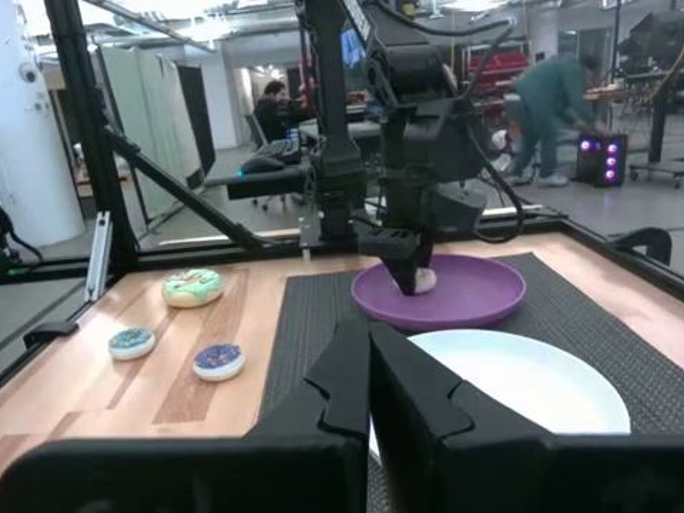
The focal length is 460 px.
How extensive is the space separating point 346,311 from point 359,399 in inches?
19.19

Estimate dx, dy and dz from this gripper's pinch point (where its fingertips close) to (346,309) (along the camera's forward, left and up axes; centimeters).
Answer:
(44.8, 0.0, -4.5)

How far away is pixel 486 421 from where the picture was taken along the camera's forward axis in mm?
62

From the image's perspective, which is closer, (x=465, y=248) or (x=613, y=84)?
(x=465, y=248)

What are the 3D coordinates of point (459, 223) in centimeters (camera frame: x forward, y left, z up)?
(51.3, -12.8, 3.7)

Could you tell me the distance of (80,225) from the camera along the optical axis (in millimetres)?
3548

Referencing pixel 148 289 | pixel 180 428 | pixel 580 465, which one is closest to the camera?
pixel 580 465

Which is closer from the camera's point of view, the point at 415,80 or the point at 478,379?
the point at 478,379

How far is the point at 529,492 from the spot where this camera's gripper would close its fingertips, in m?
0.07

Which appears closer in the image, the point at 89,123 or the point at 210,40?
the point at 89,123

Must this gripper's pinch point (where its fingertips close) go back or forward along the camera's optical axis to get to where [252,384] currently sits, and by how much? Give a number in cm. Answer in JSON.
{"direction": "forward", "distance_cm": 31.8}

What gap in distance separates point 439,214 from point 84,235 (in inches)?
145.78

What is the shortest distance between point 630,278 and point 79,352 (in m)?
0.66

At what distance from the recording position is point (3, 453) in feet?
1.18

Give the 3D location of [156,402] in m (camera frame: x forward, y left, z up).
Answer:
(0.410, 0.170, -0.133)

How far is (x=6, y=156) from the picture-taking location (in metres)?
3.19

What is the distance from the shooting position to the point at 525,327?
1.587 feet

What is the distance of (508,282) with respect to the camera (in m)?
0.54

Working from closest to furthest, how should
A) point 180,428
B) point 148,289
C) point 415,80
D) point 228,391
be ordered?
point 180,428 < point 228,391 < point 415,80 < point 148,289

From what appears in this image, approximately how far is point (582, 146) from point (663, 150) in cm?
68.8

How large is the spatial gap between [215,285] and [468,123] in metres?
0.38

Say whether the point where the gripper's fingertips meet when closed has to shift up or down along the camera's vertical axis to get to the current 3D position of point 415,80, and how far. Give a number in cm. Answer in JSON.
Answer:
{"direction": "up", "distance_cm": 19.9}

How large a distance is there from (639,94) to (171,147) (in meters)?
3.86

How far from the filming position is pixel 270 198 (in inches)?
47.91

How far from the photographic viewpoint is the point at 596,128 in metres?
3.79

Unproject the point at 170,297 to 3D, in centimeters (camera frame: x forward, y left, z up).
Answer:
(60.0, 22.8, -5.4)

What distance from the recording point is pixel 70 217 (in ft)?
11.44
